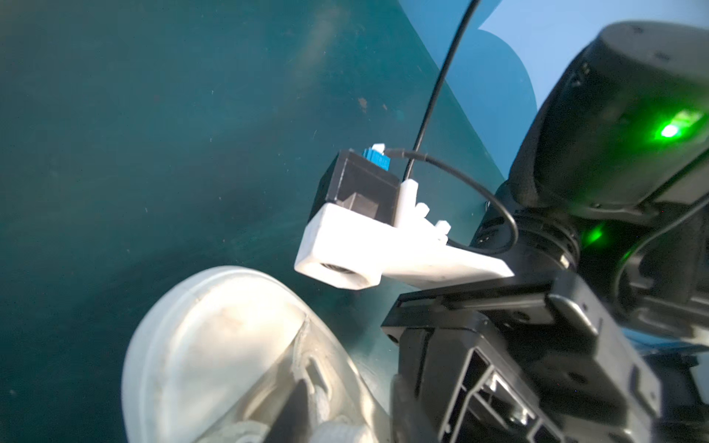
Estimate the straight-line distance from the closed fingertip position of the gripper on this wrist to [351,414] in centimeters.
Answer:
4.0

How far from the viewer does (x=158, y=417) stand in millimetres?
90

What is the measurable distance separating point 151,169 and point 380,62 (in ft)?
1.032

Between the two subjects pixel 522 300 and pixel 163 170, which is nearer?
pixel 522 300

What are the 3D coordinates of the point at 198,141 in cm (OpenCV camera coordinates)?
(-10.3, -6.2, 16.9)

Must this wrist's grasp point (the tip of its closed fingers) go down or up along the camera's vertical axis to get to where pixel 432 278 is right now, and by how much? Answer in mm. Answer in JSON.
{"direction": "up", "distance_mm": 34}

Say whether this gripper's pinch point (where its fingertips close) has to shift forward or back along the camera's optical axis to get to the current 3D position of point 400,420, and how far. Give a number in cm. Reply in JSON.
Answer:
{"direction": "back", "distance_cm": 1.9}

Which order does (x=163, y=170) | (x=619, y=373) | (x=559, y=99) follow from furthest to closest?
1. (x=163, y=170)
2. (x=559, y=99)
3. (x=619, y=373)

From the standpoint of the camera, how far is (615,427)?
8.7 cm

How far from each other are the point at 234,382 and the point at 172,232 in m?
0.091

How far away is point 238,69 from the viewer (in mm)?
205

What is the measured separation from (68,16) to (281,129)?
0.426 feet

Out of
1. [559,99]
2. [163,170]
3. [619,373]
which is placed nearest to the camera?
[619,373]

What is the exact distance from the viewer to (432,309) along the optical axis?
126 mm

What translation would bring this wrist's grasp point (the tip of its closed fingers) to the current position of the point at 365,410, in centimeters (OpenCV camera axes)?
(0.8, 3.0, 3.2)

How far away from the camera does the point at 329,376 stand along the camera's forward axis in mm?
123

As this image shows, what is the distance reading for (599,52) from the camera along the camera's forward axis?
0.103 meters

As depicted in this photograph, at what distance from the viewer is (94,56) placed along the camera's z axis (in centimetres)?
14.9

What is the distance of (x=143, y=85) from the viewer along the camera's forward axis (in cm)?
15.9

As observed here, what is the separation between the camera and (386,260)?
96mm

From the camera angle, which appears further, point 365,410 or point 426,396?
point 365,410

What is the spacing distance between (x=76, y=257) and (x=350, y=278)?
0.436 feet

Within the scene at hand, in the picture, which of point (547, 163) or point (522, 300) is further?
point (547, 163)

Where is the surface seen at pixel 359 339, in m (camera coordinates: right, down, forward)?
(0.007, 0.073, 0.195)

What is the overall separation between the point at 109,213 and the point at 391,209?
14.8 cm

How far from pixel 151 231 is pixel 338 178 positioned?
0.116 metres

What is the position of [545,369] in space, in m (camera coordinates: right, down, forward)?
(0.077, 0.047, 0.097)
